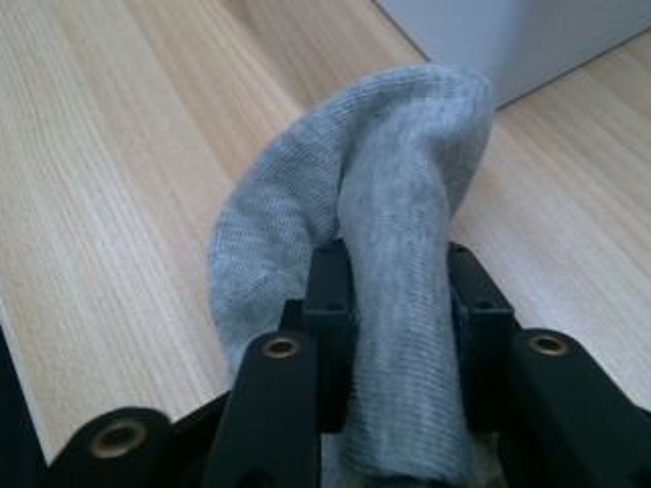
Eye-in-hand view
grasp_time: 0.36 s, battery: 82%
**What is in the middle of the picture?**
A grey knitted sock

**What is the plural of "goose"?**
Geese

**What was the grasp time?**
0.36 s

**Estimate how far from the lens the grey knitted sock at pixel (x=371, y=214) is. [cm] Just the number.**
8.7

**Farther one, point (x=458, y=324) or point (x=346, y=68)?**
point (x=346, y=68)

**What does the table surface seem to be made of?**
Light wood or wood laminate

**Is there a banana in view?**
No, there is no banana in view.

